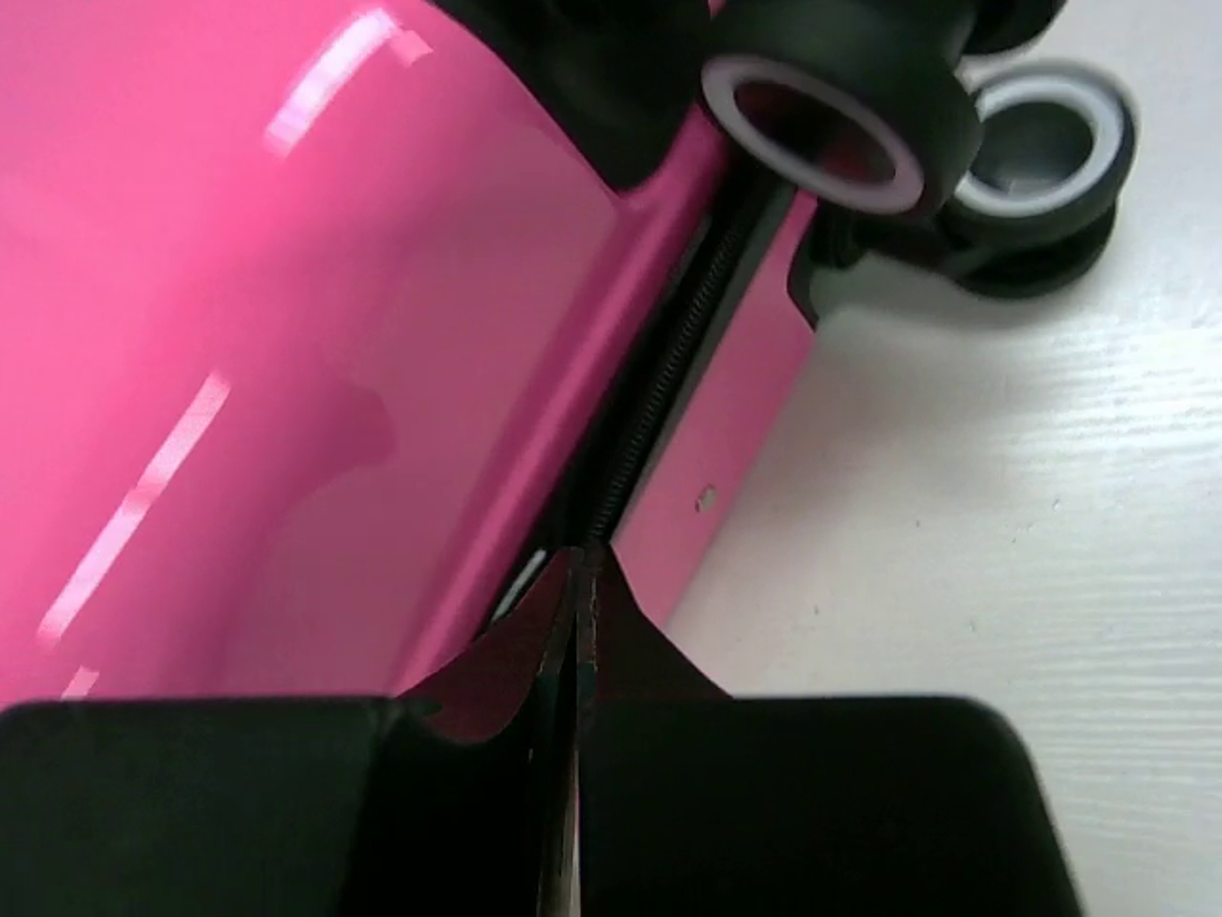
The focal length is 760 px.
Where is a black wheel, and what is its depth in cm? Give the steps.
Pixel: (1051, 170)
Endpoints: (1021, 247), (1070, 66)
Apparent size = √((1070 - 1021)² + (247 - 66)²) = 188 px
Actual size ≈ 5.5 cm
Distance = focal length × actual size / apparent size = 760 × 5.5 / 188 = 22.2 cm
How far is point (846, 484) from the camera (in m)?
0.275
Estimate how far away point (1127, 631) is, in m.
0.225
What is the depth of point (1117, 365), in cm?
23.9
